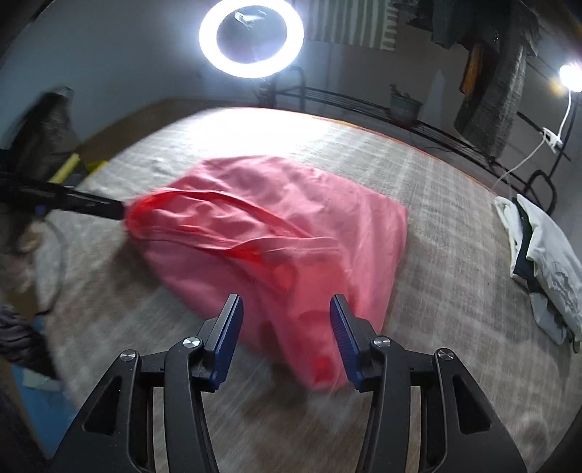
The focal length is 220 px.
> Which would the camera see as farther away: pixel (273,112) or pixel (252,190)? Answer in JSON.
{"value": "pixel (273,112)"}
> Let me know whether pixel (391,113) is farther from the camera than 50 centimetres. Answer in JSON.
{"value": true}
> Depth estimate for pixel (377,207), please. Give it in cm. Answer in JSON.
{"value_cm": 23.1}
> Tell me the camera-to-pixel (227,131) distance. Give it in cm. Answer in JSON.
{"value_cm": 41.0}
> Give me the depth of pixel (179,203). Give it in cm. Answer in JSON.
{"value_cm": 20.1}
